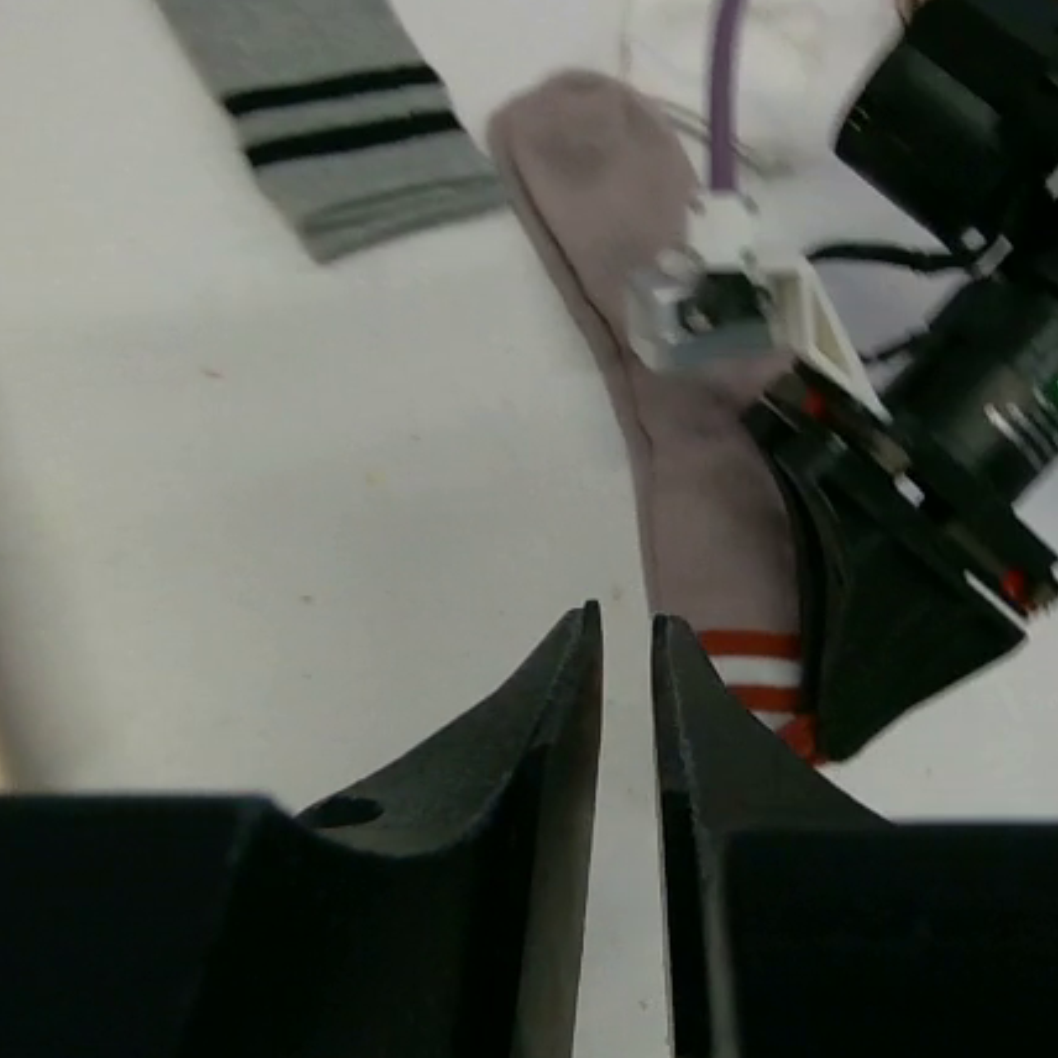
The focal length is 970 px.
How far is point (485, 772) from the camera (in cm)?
8.6
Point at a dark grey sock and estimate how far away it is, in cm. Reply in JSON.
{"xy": [280, 16], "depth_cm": 32.9}
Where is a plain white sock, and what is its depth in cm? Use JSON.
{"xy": [819, 28], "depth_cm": 46.8}
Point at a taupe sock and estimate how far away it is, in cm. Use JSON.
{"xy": [599, 176], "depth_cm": 38.0}
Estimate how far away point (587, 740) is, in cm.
13.3
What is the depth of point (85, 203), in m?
0.29
